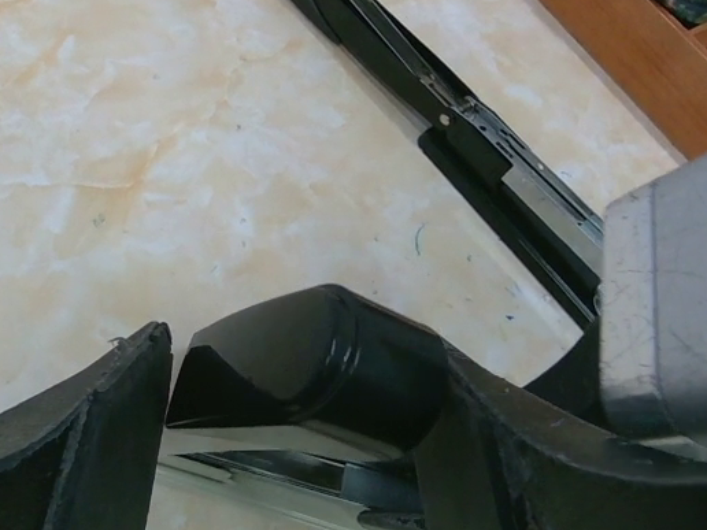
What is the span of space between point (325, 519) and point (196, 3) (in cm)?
27.8

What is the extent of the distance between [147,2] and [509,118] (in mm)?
218

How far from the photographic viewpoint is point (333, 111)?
1.061 ft

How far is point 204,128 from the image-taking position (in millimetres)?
295

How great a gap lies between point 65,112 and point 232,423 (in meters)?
0.217

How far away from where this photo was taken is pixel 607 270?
3.63 inches

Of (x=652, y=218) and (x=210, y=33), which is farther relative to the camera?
(x=210, y=33)

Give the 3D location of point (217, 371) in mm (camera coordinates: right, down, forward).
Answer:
(-32, 25, 137)

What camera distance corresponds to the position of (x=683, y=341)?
3.03 inches

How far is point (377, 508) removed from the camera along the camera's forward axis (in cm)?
20.7

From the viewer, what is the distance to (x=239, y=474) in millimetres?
225

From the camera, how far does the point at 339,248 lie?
28.9cm

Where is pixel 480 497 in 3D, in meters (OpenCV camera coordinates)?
(0.019, 0.036, 0.093)

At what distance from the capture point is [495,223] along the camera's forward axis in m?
0.320

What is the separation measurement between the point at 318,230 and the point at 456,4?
7.86 inches

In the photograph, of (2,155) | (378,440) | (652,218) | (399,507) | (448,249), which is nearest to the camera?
(652,218)

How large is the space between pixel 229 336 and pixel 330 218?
16.0 centimetres

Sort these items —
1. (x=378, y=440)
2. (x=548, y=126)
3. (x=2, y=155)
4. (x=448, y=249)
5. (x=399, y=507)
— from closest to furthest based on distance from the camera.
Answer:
1. (x=378, y=440)
2. (x=399, y=507)
3. (x=2, y=155)
4. (x=448, y=249)
5. (x=548, y=126)

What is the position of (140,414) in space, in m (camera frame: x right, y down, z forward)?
(-0.042, 0.030, 0.114)

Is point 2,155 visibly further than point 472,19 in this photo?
No

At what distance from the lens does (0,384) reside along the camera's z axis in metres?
0.218

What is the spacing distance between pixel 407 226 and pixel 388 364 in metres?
0.196
